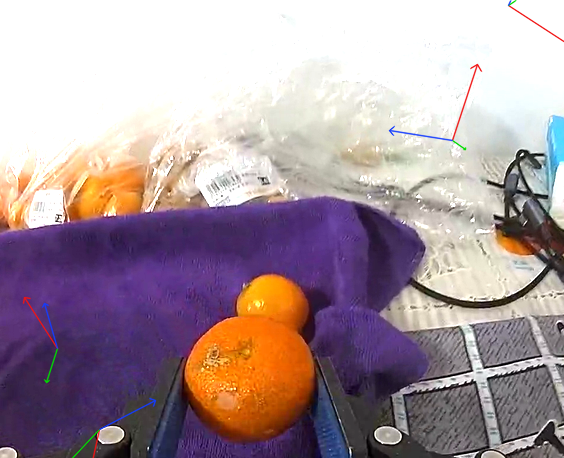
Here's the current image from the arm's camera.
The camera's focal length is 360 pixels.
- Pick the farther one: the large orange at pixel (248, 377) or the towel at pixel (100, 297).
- The towel
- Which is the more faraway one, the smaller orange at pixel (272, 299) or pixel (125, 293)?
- Pixel (125, 293)
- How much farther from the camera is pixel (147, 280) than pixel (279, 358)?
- 119 mm
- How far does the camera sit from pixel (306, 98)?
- 262 mm
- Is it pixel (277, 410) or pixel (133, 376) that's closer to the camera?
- Pixel (277, 410)
